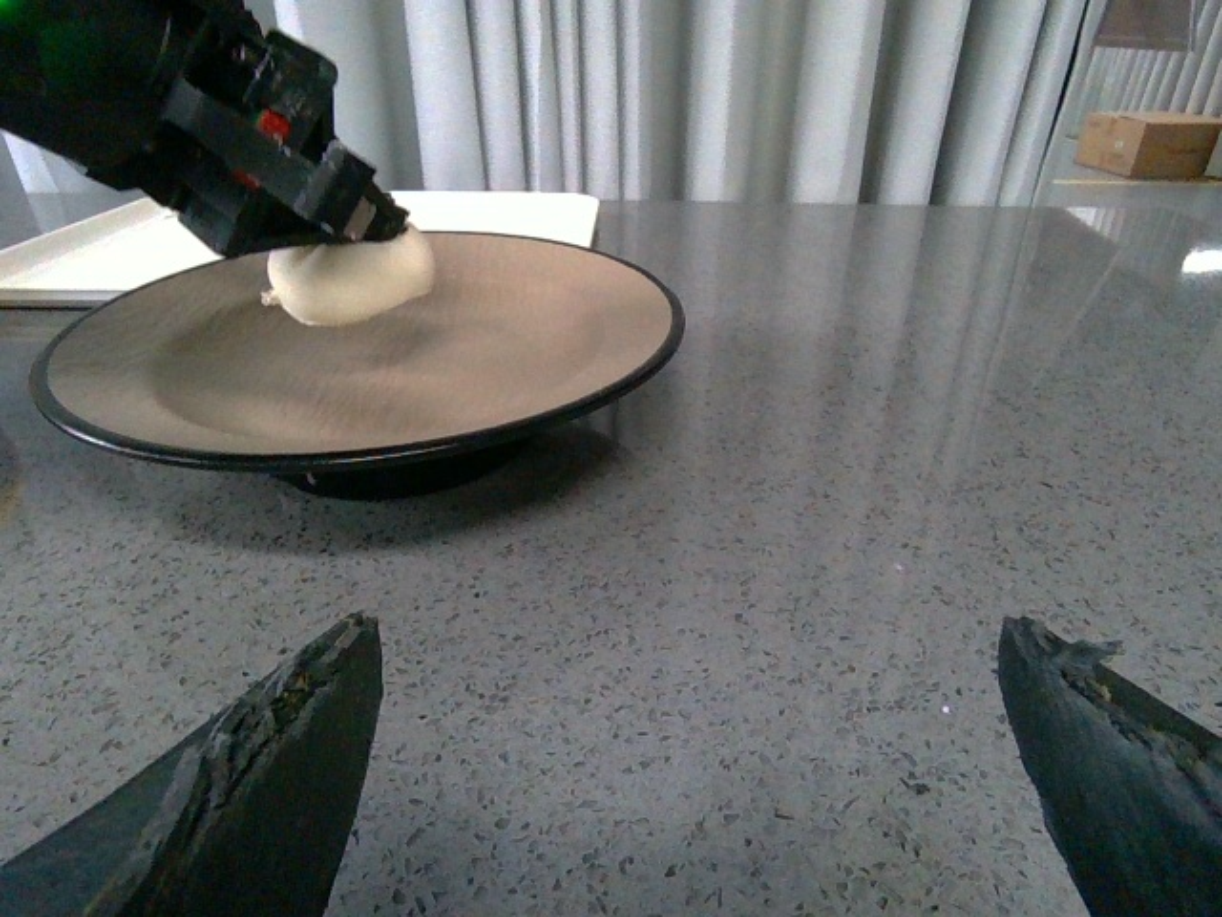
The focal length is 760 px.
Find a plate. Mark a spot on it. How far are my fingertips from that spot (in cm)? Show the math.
Where the fingertips would meet: at (671, 638), depth ≈ 10.0 cm
Plate: at (531, 333), depth ≈ 32.9 cm
Forward = object depth - fingertip depth = 32.9 - 10.0 = 22.9 cm
Right of the fingertips ≈ -4.2 cm
Down from the fingertips ≈ -8.1 cm
Straight-line distance = sqrt(forward^2 + right^2 + down^2) = sqrt(22.9^2 + (-4.2)^2 + (-8.1)^2) = 24.7 cm
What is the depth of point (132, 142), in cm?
22.7
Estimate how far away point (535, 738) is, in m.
0.174
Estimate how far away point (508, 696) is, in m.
0.186
